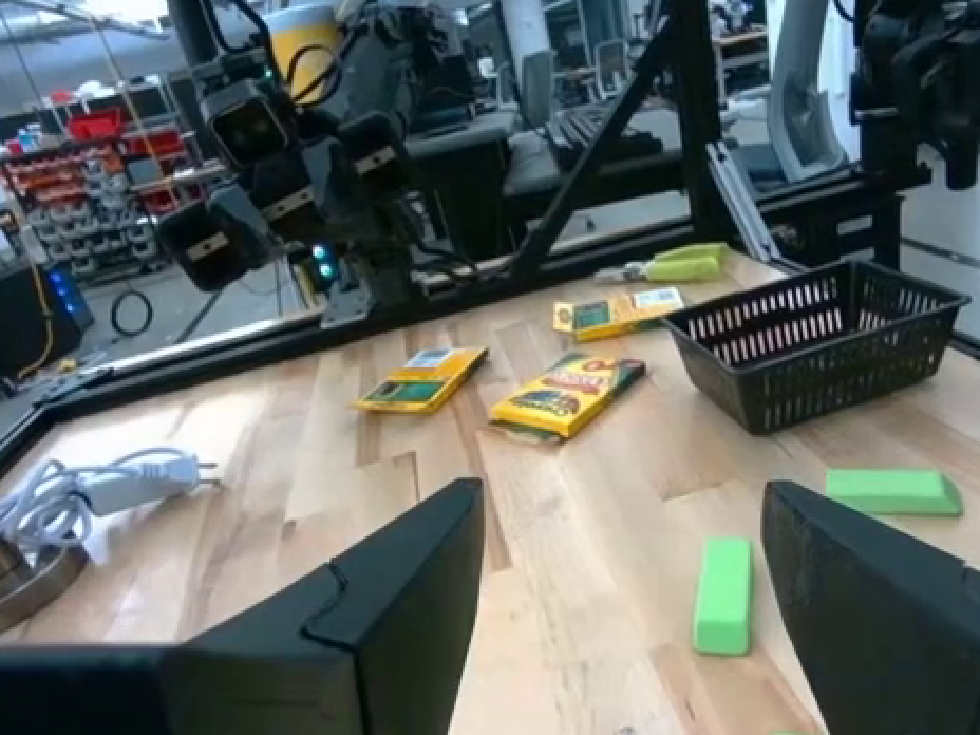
Measured across, the bright-green block located at (727, 562) comes to 2.5 centimeters.
